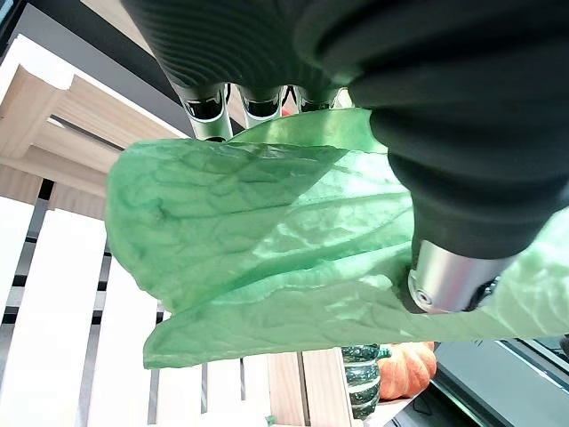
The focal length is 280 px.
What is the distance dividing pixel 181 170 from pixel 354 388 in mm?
447

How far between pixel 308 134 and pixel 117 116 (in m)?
0.236

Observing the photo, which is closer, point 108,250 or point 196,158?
point 196,158

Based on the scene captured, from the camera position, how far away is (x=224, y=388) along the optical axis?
1.320 ft

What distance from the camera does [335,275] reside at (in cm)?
10.2

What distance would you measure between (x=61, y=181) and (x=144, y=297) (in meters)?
0.159

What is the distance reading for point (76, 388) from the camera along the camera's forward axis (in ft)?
0.866

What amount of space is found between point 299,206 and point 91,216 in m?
0.316

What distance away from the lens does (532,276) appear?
0.106 meters

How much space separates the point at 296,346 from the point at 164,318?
0.307 m

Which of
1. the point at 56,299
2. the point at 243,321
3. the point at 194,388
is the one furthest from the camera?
the point at 194,388

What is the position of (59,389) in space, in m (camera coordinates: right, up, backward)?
(-0.209, -0.144, -0.253)

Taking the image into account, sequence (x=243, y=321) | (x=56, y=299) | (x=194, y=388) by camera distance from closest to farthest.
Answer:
(x=243, y=321)
(x=56, y=299)
(x=194, y=388)

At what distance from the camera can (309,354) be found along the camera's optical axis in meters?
0.461

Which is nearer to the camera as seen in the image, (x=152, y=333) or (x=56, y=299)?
(x=152, y=333)

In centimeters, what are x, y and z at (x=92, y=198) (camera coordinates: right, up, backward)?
(-23.3, 3.8, -33.4)

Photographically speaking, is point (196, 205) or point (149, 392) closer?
point (196, 205)

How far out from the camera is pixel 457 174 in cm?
5.3

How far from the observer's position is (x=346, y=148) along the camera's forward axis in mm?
128

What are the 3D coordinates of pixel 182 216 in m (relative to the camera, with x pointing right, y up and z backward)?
(-0.041, 0.005, -0.108)

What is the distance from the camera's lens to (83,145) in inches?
11.47

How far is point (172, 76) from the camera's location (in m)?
0.087

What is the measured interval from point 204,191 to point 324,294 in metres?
0.061
